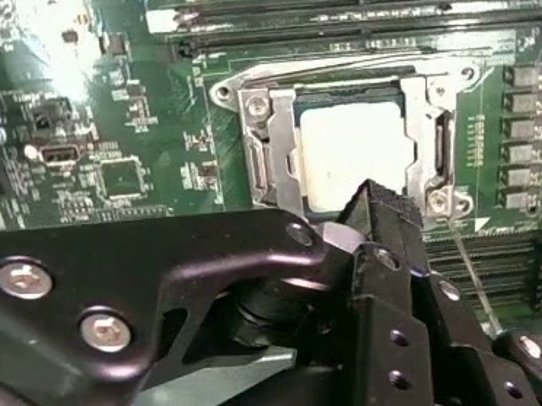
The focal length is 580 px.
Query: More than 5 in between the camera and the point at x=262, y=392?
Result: no
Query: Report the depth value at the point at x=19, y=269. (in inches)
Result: 3.0 in
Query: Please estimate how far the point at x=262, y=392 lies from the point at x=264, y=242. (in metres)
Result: 0.033 m
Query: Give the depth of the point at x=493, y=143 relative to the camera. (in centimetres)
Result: 23.5 cm
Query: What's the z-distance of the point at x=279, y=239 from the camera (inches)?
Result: 4.3 in
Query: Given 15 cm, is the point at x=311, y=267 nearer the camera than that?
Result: yes
